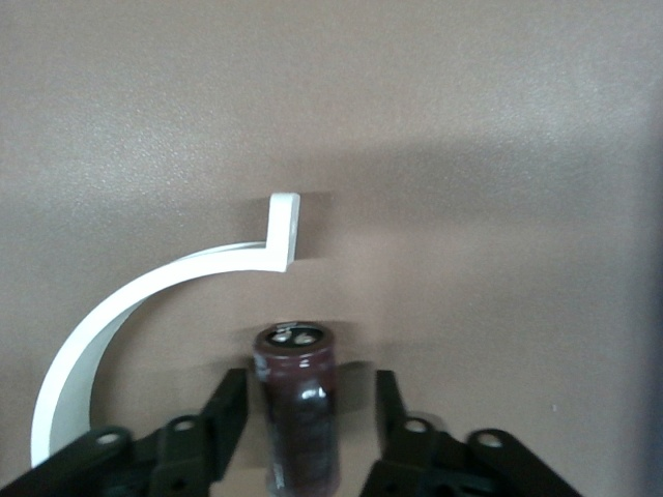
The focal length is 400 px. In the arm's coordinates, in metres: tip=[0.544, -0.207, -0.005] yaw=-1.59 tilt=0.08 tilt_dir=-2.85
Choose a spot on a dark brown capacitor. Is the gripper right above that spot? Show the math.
Dark brown capacitor: at (298, 404)
Where the gripper would land: (309, 404)
Error right in the image ≈ -0.002 m
Error up in the image ≈ 0.015 m
Image right, in the arm's axes = (cos(yaw), sin(yaw)) = (cos(-1.59), sin(-1.59)) = (-0.019, -1.000)
Image up, in the arm's axes = (-sin(yaw), cos(yaw)) = (1.000, -0.019)
Move = error right × image right + error up × image up = -0.002 × (-0.019, -1.000) + 0.015 × (1.000, -0.019) = (0.015, 0.002) m
Goal = tip + move = (0.544, -0.207) + (0.015, 0.002) = (0.559, -0.205) m
Length of the move = √(0.015² + 0.002²) = 0.015 m
Lined up (within 0.02 m)? 0.015 < 0.02, so yes
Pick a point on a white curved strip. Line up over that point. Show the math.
White curved strip: at (155, 285)
Where the gripper would land: (309, 404)
Error right in the image ≈ -0.048 m
Error up in the image ≈ 0.057 m
Image right, in the arm's axes = (cos(yaw), sin(yaw)) = (cos(-1.59), sin(-1.59)) = (-0.019, -1.000)
Image up, in the arm's axes = (-sin(yaw), cos(yaw)) = (1.000, -0.019)
Move = error right × image right + error up × image up = -0.048 × (-0.019, -1.000) + 0.057 × (1.000, -0.019) = (0.058, 0.047) m
Goal = tip + move = (0.544, -0.207) + (0.058, 0.047) = (0.602, -0.160) m
Length of the move = √(0.058² + 0.047²) = 0.075 m
Already lined up (within 0.02 m)? 0.075 ≥ 0.02, so no
